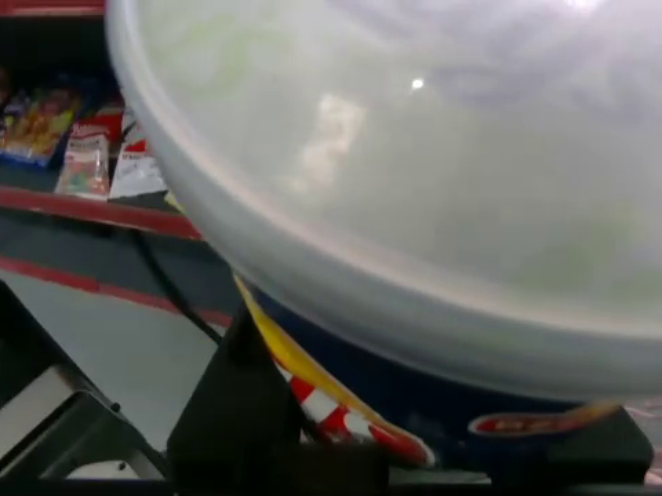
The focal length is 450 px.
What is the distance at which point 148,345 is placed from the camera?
4.063 feet

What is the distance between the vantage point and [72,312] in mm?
1355

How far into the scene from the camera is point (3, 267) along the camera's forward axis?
143.7cm

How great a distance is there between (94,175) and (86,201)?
5.0 centimetres

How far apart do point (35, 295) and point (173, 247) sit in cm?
54.6

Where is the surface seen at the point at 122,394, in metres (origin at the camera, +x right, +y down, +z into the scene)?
(-0.548, 0.386, 1.201)

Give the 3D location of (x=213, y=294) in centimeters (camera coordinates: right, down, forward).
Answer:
(-29.4, 11.6, 114.0)

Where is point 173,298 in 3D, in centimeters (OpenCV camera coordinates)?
(-40.4, 12.9, 117.2)

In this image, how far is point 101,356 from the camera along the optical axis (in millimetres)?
1266

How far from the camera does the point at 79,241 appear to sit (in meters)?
1.345

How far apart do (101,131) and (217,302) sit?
474 mm

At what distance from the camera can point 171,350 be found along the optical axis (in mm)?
1212

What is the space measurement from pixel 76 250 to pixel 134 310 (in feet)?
0.838

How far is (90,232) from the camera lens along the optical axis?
1.349 metres

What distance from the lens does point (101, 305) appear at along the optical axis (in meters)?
1.335

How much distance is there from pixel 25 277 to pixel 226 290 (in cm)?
79.9

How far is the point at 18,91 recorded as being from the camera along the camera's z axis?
1055 mm

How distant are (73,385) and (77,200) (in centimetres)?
44.4
